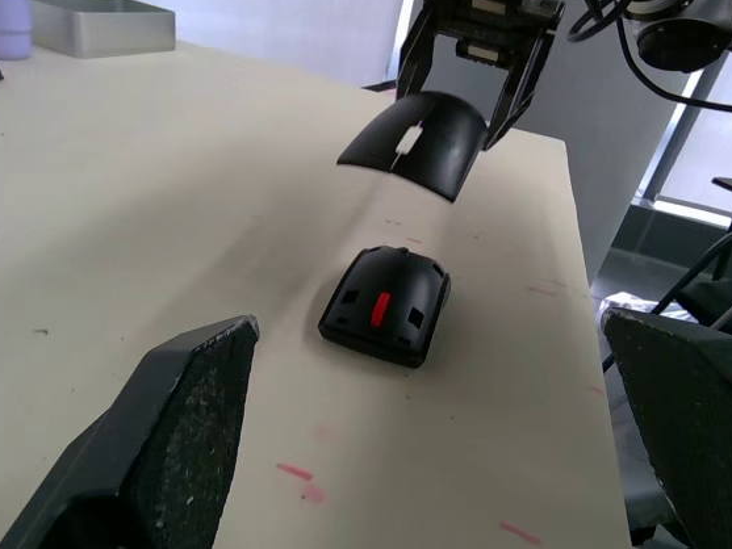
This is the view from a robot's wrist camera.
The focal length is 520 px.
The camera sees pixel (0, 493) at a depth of 168 millimetres.
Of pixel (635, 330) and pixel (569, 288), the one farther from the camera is pixel (569, 288).
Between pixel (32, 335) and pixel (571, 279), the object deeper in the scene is pixel (571, 279).
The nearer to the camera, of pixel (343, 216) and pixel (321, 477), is pixel (321, 477).
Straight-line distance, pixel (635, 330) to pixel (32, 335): 241 millimetres.
